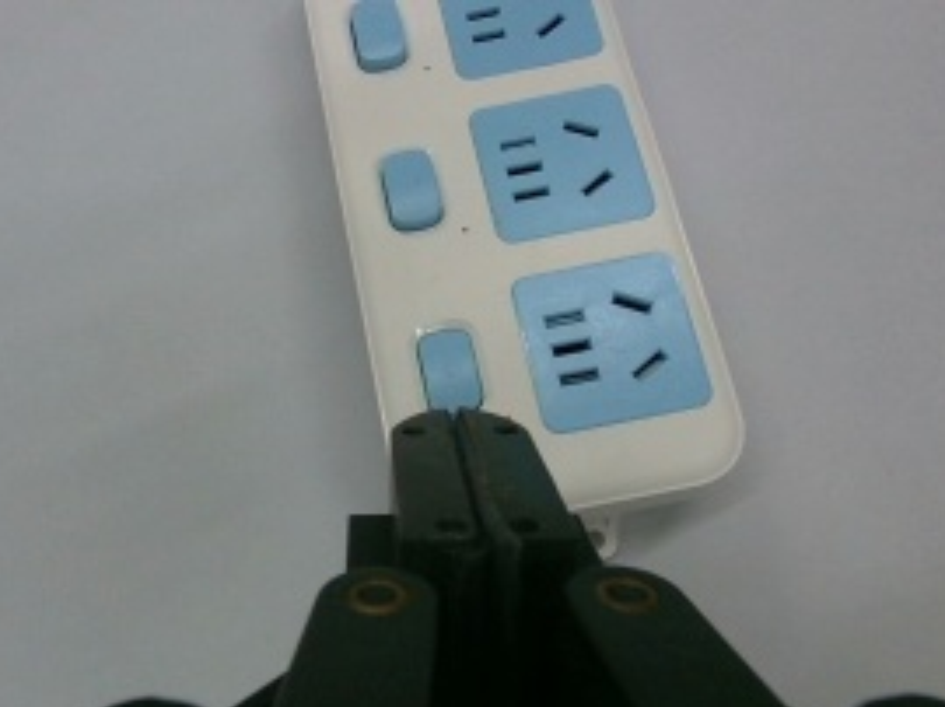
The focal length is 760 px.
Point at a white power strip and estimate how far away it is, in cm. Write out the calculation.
Position in the image: (533, 302)
Endpoints: (362, 296), (682, 236)
Apparent size = √((682 − 362)² + (296 − 236)²) = 326 px
Physical size ≈ 6.8 cm
Distance = focal length × physical size ÷ apparent size = 760 × 6.8 ÷ 326 = 15.9 cm
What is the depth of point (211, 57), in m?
0.215
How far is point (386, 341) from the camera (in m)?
0.158
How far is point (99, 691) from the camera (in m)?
0.171
